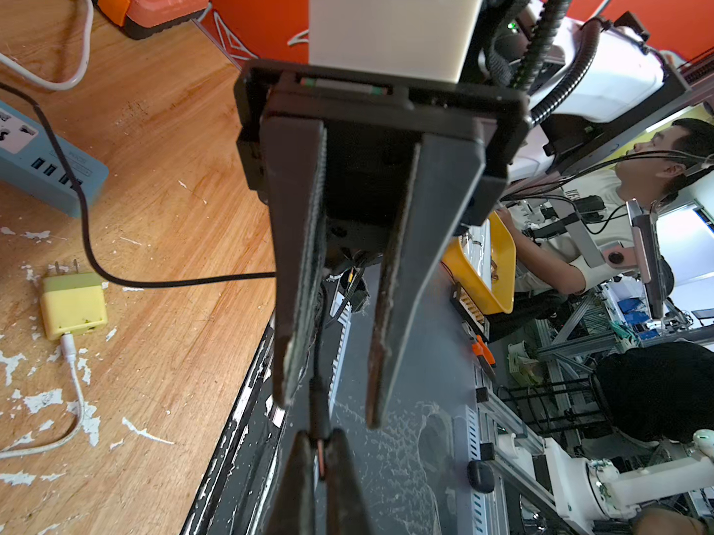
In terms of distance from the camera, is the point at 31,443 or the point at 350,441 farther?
the point at 350,441

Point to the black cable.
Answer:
(85, 239)

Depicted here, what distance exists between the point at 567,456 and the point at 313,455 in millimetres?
976

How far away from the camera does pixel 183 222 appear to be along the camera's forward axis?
0.380 metres

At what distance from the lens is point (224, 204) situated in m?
0.436

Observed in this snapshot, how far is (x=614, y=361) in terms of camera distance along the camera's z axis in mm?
2371

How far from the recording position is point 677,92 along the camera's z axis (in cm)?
33.1

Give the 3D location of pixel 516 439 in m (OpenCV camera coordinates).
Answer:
(0.344, 0.354, 0.788)

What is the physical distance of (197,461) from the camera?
29.9 centimetres

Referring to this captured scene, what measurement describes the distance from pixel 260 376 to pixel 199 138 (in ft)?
1.048

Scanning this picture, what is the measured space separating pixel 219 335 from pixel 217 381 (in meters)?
0.047

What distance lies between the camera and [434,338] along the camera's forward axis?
71.9cm

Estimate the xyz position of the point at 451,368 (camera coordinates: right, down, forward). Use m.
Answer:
(0.188, 0.194, 0.717)

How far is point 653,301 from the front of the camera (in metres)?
0.541

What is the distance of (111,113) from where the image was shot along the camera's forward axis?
1.183 ft

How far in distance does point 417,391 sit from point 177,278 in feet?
1.427

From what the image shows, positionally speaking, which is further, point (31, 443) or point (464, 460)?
point (464, 460)

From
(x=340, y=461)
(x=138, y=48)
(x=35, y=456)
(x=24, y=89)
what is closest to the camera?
(x=340, y=461)
